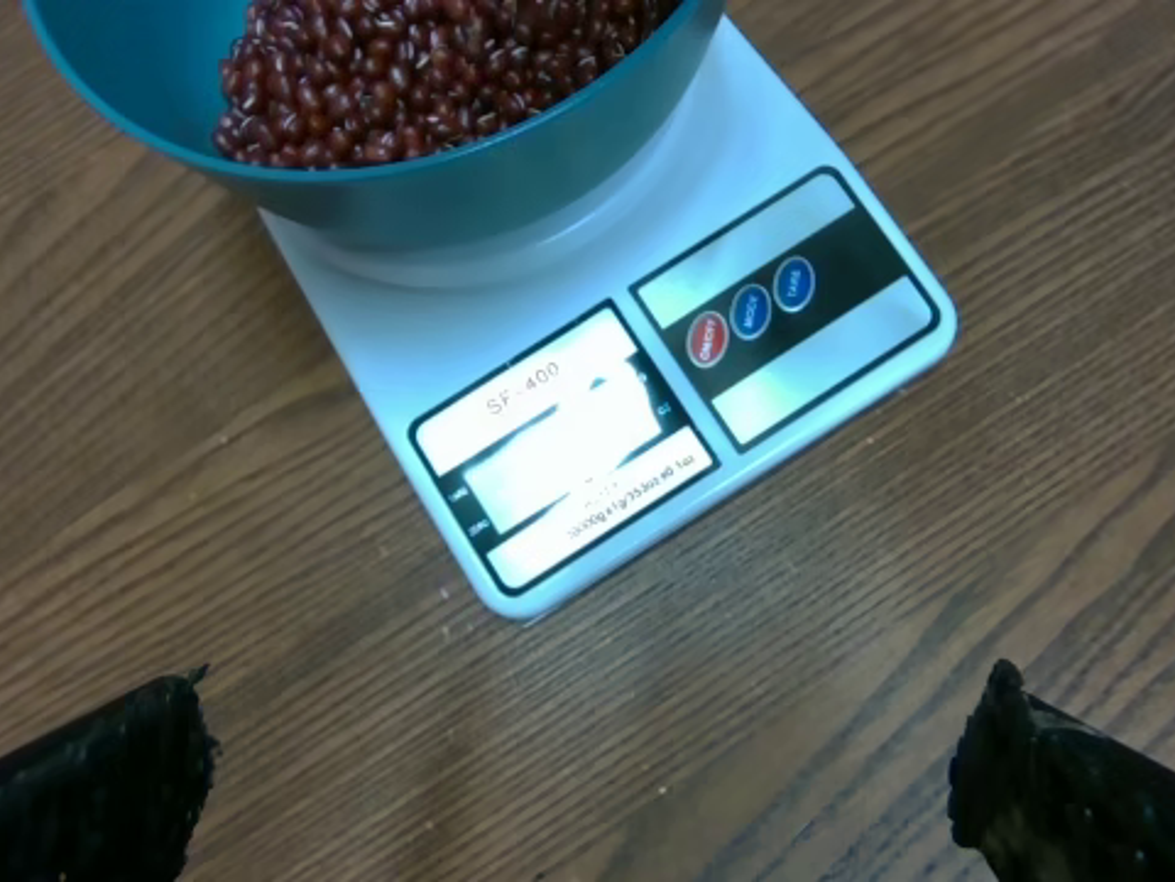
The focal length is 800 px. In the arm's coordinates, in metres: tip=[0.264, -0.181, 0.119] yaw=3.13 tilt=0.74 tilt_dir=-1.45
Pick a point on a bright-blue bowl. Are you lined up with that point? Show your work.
Bright-blue bowl: pixel (135, 50)
Where the gripper would land if lowered straight down: (648, 695)
Gap right in the picture ≈ -0.119 m
Gap up in the picture ≈ 0.149 m
Picture right, in the arm's axes = (cos(yaw), sin(yaw)) = (cos(3.13), sin(3.13)) = (-1.000, 0.012)
Picture up, in the arm's axes = (-sin(yaw), cos(yaw)) = (-0.012, -1.000)
Move = gap right × picture right + gap up × picture up = -0.119 × (-1.000, 0.012) + 0.149 × (-0.012, -1.000) = (0.117, -0.150) m
Target = tip + move = (0.264, -0.181) + (0.117, -0.150) = (0.381, -0.331) m
Distance to move = √(0.117² + (-0.150)²) = 0.190 m
Lined up (within 0.02 m)? 0.190 ≥ 0.02, so no
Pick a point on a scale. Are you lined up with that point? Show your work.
Scale: pixel (608, 358)
Where the gripper would land if lowered straight down: (648, 695)
Gap right in the picture ≈ -0.010 m
Gap up in the picture ≈ 0.089 m
Picture right, in the arm's axes = (cos(yaw), sin(yaw)) = (cos(3.13), sin(3.13)) = (-1.000, 0.012)
Picture up, in the arm's axes = (-sin(yaw), cos(yaw)) = (-0.012, -1.000)
Move = gap right × picture right + gap up × picture up = -0.010 × (-1.000, 0.012) + 0.089 × (-0.012, -1.000) = (0.009, -0.089) m
Target = tip + move = (0.264, -0.181) + (0.009, -0.089) = (0.273, -0.270) m
Distance to move = √(0.009² + (-0.089)²) = 0.089 m
Lined up (within 0.02 m)? 0.089 ≥ 0.02, so no
